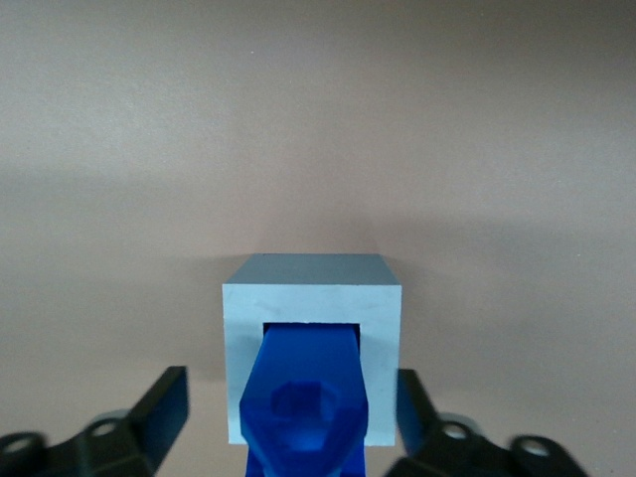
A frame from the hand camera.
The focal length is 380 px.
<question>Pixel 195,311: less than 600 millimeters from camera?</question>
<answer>Yes</answer>
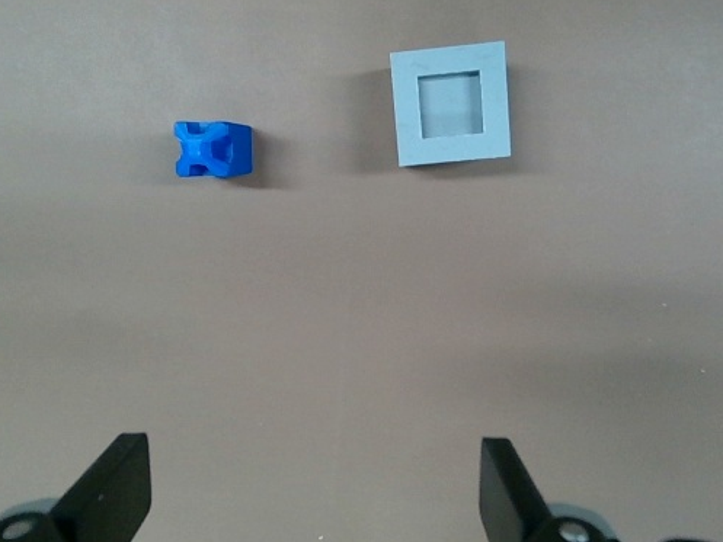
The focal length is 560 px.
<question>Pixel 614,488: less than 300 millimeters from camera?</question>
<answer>No</answer>
